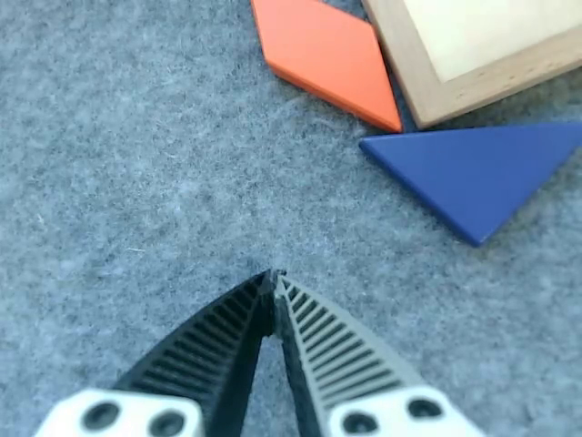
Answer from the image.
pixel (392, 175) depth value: 127 mm
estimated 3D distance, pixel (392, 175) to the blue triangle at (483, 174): 26 mm
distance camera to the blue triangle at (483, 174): 120 mm
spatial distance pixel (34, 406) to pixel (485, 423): 153 mm
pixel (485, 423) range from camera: 123 mm
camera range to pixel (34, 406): 148 mm
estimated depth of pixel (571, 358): 120 mm
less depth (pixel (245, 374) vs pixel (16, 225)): pixel (245, 374)
